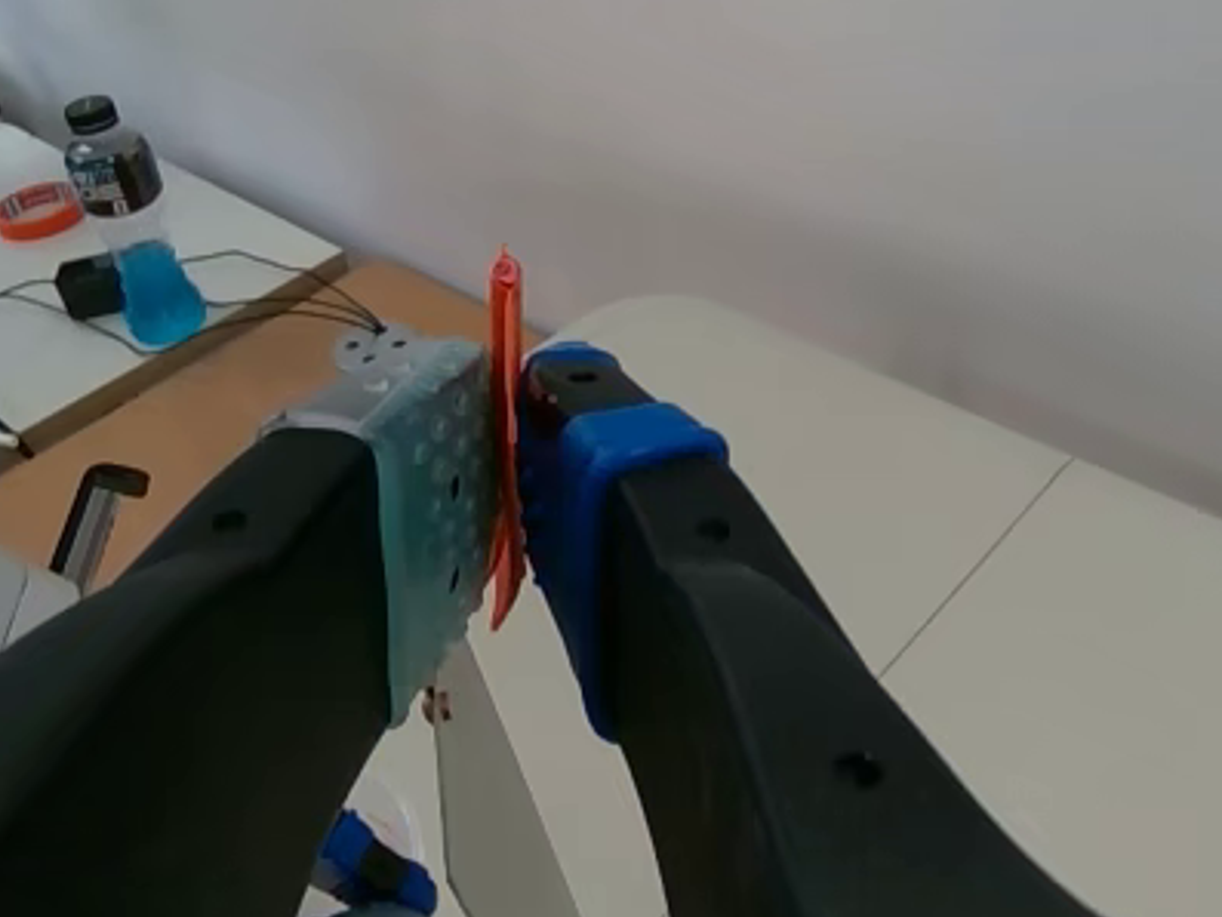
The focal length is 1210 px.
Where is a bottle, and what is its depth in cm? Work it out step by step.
Location: (109, 164)
Edges: (85, 100), (179, 341)
Apparent span = √((179 − 85)² + (341 − 100)²) = 259 px
True span ≈ 22.6 cm
Depth = focal length × true span ÷ apparent span = 1210 × 22.6 ÷ 259 = 105.6 cm
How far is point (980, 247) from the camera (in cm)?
71.2
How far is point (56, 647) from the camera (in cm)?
7.3
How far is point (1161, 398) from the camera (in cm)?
68.0
